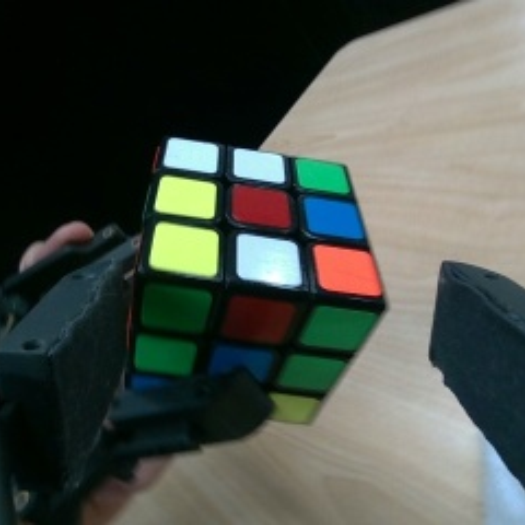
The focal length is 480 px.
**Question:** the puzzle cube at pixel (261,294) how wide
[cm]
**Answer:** Looks like 6.1 cm.

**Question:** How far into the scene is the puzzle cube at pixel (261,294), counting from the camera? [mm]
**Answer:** Approximately 114 mm.

